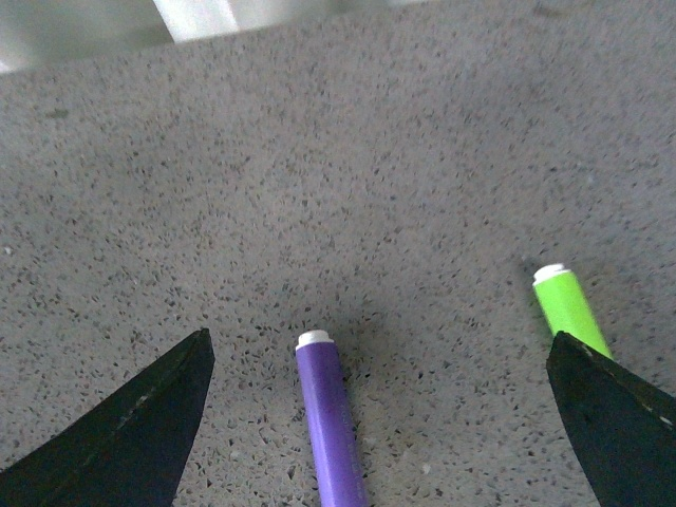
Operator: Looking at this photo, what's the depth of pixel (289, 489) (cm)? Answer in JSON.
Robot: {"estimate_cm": 15.1}
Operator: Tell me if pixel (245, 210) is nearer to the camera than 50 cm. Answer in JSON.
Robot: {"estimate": true}
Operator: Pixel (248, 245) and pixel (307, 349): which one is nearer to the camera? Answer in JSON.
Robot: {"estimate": "pixel (307, 349)"}
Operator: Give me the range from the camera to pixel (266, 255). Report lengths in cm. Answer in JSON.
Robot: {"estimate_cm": 19.0}
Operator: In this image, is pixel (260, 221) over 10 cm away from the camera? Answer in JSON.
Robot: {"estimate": true}
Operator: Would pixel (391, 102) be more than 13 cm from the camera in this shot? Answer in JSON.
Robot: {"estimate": true}
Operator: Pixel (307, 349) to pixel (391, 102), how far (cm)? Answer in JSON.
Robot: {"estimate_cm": 13.7}
